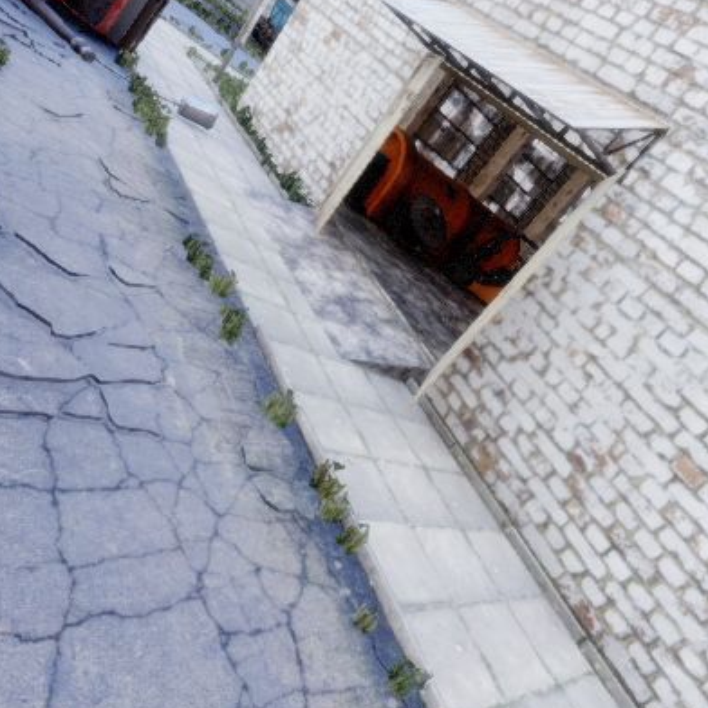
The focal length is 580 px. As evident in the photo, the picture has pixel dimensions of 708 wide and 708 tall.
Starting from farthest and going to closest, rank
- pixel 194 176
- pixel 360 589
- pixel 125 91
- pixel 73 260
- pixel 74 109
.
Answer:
pixel 125 91 → pixel 194 176 → pixel 74 109 → pixel 73 260 → pixel 360 589

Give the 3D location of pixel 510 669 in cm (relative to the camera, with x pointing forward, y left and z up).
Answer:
(548, -156, -314)

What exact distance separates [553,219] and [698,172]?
18.3m

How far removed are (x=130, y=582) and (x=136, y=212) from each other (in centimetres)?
581

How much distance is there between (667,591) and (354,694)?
14.5 ft

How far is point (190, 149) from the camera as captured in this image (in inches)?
481

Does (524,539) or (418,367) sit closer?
(524,539)

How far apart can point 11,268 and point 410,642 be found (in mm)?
4863

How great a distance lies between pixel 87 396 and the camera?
15.9 feet

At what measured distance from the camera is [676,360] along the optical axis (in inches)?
281

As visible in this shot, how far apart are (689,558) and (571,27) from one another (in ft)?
27.9

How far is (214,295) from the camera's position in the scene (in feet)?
25.6

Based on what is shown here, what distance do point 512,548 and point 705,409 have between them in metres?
3.00

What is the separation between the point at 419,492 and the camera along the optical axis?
280 inches

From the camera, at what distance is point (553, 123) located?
9.48m

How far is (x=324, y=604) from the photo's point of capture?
4678 millimetres

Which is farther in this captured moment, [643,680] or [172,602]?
[643,680]

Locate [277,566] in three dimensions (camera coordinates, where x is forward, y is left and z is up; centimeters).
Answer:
(470, 61, -175)

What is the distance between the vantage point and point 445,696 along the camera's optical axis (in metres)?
4.68

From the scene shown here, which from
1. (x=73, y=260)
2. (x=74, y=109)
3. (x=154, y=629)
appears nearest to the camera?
(x=154, y=629)

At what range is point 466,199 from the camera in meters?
18.1

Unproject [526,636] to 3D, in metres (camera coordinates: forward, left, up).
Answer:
(6.09, -1.91, -3.13)

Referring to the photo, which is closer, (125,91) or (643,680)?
(643,680)
